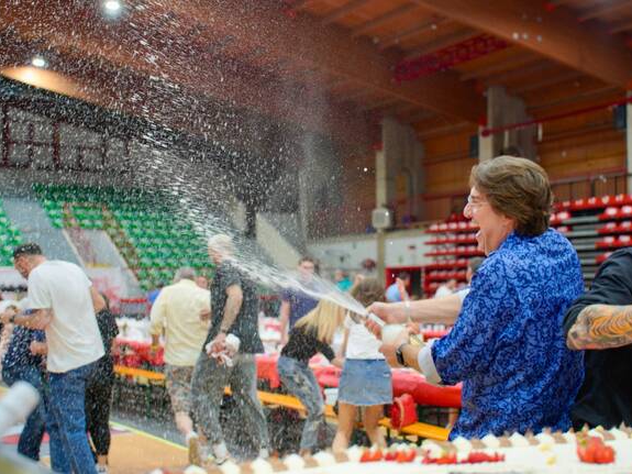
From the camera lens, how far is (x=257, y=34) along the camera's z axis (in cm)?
1258

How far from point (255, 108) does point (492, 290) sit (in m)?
15.8

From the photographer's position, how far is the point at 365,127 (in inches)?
731

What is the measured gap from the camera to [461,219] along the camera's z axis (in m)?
16.3

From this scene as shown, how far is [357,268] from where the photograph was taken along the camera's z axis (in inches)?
750

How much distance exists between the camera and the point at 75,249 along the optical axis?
18.1 meters

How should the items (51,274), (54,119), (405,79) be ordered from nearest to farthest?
(51,274), (405,79), (54,119)

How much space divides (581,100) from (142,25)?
9492 mm

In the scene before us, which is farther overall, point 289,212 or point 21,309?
point 289,212

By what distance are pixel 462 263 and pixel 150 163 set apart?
1067 centimetres

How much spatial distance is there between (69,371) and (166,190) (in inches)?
766

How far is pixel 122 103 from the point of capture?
59.6ft

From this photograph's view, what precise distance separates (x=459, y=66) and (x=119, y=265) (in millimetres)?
9402

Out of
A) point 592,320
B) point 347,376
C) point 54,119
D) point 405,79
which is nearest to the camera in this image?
point 592,320

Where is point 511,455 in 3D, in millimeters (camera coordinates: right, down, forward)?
(437, 488, 1640)

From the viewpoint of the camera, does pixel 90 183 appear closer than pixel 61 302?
No

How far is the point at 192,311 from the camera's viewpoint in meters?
5.76

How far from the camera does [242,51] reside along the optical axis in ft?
44.9

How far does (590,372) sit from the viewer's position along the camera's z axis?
1955mm

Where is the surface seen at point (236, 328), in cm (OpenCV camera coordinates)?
(-55, 64, 514)

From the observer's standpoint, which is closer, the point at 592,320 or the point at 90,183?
the point at 592,320

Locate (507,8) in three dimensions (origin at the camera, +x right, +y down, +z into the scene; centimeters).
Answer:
(284, -340, 1092)

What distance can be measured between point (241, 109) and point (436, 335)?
10455 millimetres
